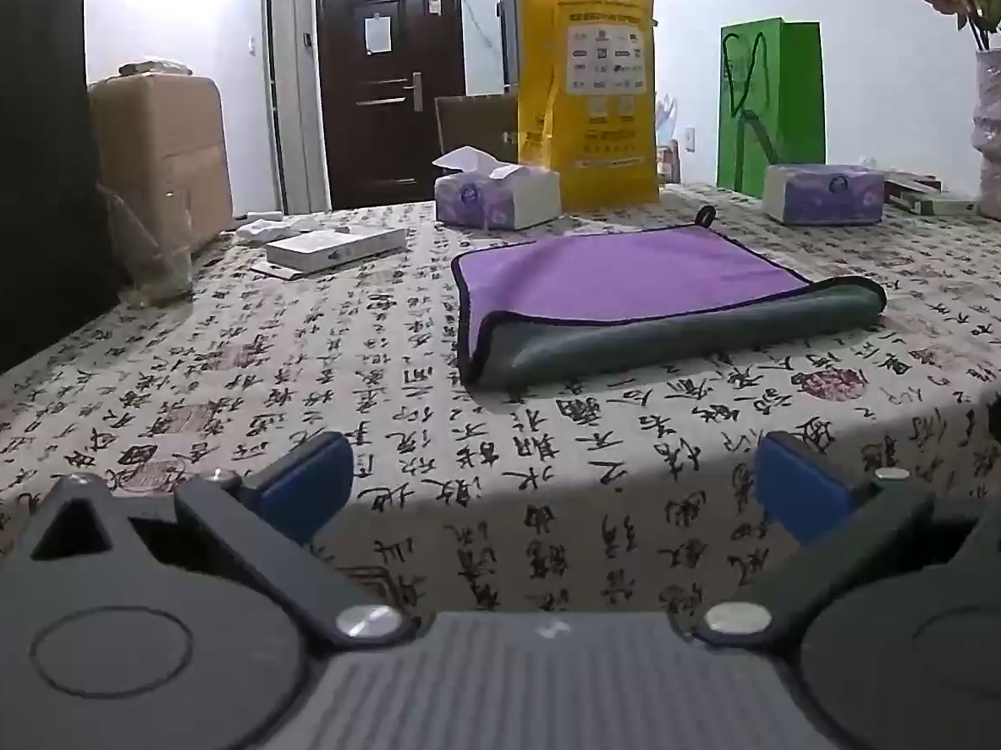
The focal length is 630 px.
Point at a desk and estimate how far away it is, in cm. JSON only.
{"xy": [222, 362], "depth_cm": 39.4}
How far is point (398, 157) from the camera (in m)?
4.81
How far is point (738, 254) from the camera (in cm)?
58.4
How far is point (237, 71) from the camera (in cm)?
287.7
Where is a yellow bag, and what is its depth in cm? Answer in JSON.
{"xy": [590, 91], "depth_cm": 79.6}
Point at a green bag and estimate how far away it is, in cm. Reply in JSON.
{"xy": [772, 104], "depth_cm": 85.2}
